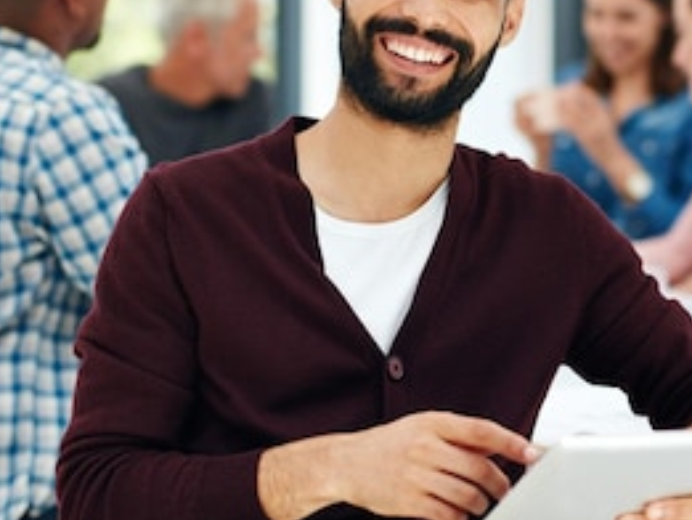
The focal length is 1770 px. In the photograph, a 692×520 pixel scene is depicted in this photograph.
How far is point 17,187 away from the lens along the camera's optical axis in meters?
2.21

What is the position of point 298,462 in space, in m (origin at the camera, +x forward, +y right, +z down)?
(1.39, -0.04, 0.16)

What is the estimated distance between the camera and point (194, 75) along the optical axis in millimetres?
4002

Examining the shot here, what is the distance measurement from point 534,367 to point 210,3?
2594mm

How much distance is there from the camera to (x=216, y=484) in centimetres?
140

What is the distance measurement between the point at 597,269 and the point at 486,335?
5.2 inches

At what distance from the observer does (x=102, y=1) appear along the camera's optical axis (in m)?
2.50

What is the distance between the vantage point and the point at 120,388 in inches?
57.7

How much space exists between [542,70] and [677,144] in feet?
7.16

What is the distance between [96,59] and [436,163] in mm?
3828

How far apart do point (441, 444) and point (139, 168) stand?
101 centimetres

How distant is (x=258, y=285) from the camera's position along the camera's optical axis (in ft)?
4.95

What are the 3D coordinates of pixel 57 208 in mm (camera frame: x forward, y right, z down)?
(2205, -357, -64)

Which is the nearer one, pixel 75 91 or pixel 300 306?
pixel 300 306

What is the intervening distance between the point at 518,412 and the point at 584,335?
111 mm

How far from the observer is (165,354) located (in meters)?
1.48

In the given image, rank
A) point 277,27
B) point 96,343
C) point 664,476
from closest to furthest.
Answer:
point 664,476 → point 96,343 → point 277,27

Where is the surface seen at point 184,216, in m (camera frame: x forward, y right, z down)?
(1.52, -0.14, -0.04)

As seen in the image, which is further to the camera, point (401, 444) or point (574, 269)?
point (574, 269)

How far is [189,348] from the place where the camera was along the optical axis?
1504 mm

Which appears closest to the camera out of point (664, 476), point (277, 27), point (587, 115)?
point (664, 476)

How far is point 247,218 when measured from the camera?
153 cm

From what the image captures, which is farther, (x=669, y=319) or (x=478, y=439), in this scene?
(x=669, y=319)
